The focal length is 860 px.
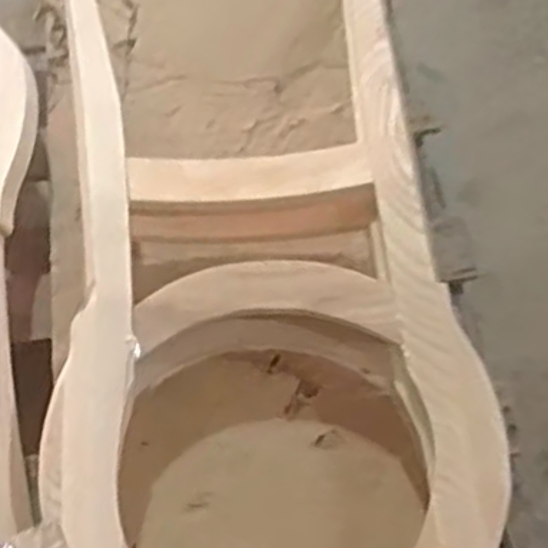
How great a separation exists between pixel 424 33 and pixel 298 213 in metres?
0.569

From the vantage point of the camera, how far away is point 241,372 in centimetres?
103.8

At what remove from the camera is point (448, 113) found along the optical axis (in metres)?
1.354

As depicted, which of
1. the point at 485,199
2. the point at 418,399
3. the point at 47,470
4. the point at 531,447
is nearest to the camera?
the point at 47,470

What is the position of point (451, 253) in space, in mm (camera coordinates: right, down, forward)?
(226, -25, 1128)

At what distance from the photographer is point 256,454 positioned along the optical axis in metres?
0.994

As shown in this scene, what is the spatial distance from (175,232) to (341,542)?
1.327ft

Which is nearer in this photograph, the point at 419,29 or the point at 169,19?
the point at 169,19

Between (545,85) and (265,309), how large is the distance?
28.72 inches

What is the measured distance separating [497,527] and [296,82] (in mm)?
659

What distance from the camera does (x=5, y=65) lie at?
3.541ft

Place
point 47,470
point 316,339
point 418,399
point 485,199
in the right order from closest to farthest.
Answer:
point 47,470 < point 418,399 < point 316,339 < point 485,199

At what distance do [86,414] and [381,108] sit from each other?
0.497 meters

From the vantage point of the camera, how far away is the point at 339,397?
1.048m

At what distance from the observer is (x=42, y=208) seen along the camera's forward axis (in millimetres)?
1162

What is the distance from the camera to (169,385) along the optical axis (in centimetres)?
101.2

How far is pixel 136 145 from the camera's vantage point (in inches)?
46.83

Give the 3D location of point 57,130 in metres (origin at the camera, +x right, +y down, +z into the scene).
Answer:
(-0.292, -0.193, 1.156)

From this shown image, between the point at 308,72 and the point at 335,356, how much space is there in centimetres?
42.3

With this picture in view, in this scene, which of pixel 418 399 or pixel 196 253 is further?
pixel 196 253

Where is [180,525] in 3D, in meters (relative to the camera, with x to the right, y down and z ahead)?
(-0.106, 0.288, 0.969)

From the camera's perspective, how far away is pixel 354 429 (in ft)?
3.412

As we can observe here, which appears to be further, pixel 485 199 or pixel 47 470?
pixel 485 199
